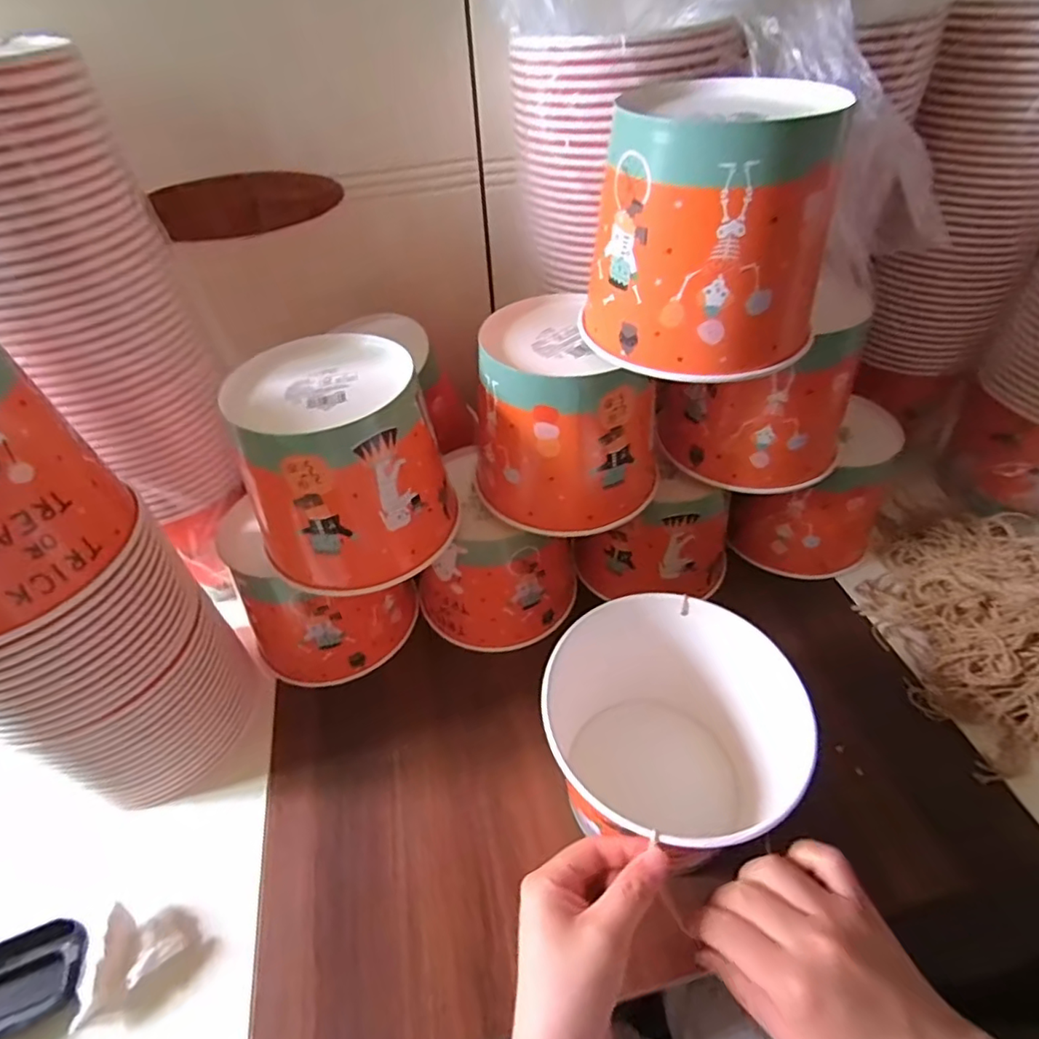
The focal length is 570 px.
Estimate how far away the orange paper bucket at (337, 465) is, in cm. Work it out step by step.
Edge pixels: (301, 338), (382, 589)
Physical span ~ 20.3 cm
Apparent span = sqrt((382 - 301)**2 + (589 - 338)**2) = 264 px
Depth = focal length * physical span / apparent span = 570 * 20.3 / 264 = 43.8 cm
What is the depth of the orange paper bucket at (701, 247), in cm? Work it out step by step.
Edge pixels: (739, 77), (686, 381)
Physical span ~ 19.6 cm
Apparent span = sqrt((739 - 686)**2 + (381 - 77)**2) = 309 px
Depth = focal length * physical span / apparent span = 570 * 19.6 / 309 = 36.2 cm
